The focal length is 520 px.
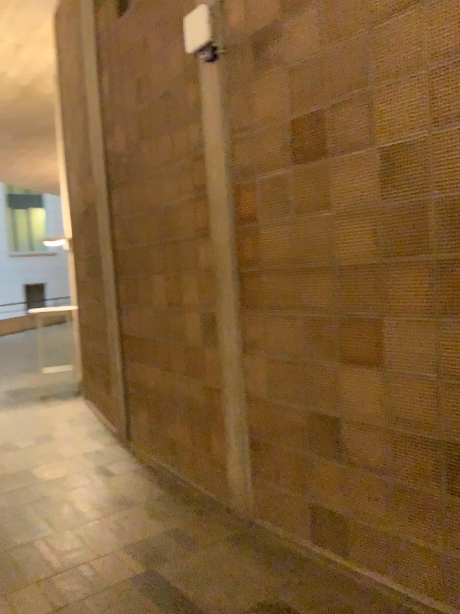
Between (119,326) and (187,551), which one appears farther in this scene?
(119,326)

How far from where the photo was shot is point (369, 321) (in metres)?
2.38

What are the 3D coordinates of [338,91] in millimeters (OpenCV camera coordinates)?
(494, -989, 2389)

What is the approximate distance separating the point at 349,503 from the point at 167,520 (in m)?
1.29

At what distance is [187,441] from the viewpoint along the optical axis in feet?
12.2

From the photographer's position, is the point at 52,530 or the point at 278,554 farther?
the point at 52,530

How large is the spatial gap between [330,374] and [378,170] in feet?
3.27

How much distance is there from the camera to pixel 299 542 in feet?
9.28

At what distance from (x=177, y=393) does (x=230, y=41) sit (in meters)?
2.34

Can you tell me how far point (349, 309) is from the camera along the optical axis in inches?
96.7

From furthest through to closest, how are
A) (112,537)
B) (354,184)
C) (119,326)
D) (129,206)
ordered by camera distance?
1. (119,326)
2. (129,206)
3. (112,537)
4. (354,184)

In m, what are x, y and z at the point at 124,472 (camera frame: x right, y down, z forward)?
(-0.85, 1.34, 4.15)

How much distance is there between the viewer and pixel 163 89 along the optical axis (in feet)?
11.6

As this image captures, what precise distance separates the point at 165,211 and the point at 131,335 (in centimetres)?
126

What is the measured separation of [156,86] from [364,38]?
1.80 m

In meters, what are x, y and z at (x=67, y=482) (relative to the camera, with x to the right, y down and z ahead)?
(-1.27, 1.37, 4.01)

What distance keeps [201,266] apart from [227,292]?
0.36 metres

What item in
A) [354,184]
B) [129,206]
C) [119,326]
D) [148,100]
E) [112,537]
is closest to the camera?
[354,184]

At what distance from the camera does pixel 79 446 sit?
484 cm

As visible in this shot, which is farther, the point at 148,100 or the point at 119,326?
the point at 119,326

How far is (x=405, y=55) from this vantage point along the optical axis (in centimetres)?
212

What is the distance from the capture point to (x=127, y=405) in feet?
15.5

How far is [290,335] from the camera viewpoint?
109 inches
